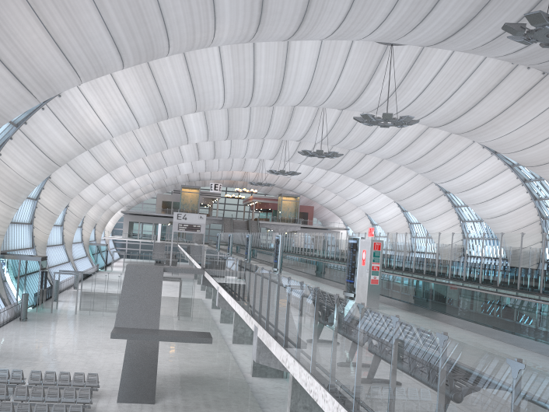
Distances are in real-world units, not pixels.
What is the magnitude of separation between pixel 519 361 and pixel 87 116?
1707 inches

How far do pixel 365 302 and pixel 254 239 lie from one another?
4567cm

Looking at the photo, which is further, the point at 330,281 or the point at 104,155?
the point at 104,155

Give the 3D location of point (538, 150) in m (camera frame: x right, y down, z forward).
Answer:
(19.43, -4.07, 51.36)

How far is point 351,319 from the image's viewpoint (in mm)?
6789

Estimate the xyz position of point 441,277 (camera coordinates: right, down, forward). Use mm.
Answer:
(4752, 2033, 19676)

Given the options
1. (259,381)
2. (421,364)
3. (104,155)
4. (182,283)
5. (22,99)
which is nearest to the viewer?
(421,364)

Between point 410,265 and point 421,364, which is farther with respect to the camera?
point 410,265

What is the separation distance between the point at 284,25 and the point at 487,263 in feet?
57.0

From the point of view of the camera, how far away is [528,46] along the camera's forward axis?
3348 cm

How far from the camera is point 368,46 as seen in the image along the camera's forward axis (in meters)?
43.6

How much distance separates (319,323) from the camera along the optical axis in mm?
8083

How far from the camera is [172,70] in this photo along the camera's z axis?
43349mm

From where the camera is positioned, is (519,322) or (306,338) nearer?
(306,338)

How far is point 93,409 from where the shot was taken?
80.5 ft

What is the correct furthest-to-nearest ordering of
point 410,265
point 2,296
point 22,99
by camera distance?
point 2,296, point 22,99, point 410,265

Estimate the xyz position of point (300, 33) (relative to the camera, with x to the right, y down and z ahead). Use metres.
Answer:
(1.22, -8.09, 32.87)

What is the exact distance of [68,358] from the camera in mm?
33571

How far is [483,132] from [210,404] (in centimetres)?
3380

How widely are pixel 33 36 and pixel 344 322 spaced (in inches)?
896

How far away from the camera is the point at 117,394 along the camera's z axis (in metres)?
27.0

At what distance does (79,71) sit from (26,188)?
1951 cm

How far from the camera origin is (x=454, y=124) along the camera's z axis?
51.9 metres
